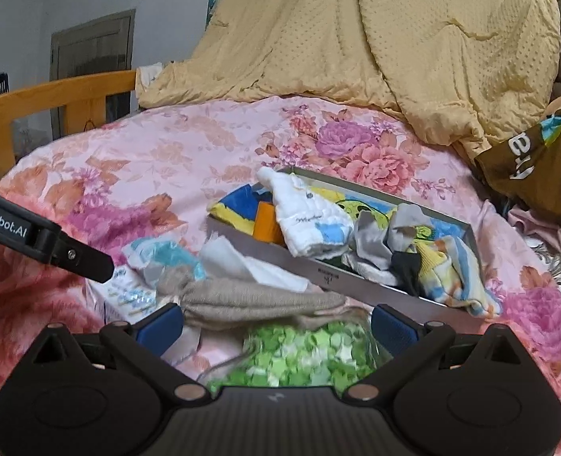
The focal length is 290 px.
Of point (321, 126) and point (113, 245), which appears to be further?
point (321, 126)

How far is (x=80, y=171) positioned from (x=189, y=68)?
62.4cm

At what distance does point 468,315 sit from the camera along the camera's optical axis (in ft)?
0.80

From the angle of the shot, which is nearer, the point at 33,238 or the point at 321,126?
the point at 33,238

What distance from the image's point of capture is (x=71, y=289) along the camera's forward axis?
23.6cm

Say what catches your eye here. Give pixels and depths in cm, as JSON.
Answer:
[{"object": "bedspread", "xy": [178, 153], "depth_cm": 44.2}, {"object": "box", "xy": [353, 277], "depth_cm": 29.0}]

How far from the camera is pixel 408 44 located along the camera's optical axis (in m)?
0.69

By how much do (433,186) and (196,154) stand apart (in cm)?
45.1

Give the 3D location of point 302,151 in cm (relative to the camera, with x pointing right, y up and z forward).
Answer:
(4.6, 15.6, 59.1)

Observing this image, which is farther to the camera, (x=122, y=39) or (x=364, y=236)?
(x=122, y=39)

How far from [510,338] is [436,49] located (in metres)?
0.93

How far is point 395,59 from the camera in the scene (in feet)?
2.19

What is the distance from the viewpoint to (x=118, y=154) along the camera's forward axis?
36.9 centimetres

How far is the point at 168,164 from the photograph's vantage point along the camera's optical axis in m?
0.41

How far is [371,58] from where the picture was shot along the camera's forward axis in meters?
0.71

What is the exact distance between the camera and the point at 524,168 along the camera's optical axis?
45.4 cm

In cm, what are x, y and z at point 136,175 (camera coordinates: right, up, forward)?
(-19.4, 7.2, 36.4)

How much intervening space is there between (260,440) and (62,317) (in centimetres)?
24.5
